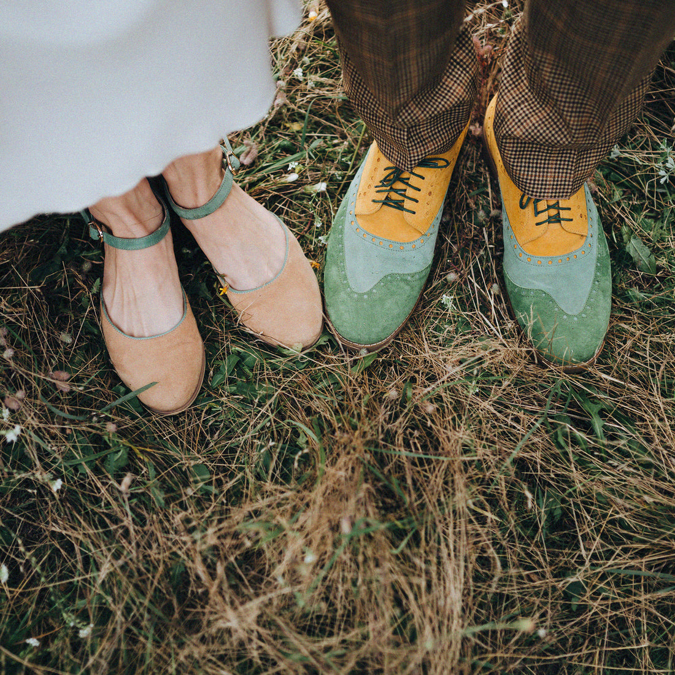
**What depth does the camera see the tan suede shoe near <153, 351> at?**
That's 574 millimetres.

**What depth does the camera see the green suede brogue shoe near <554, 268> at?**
That's 587 millimetres.

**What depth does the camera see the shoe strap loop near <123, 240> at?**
That's 544 millimetres.

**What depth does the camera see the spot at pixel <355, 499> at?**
That's 527 millimetres.

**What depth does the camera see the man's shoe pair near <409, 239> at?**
That's 597 millimetres.

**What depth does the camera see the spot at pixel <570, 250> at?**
That's 586 millimetres.

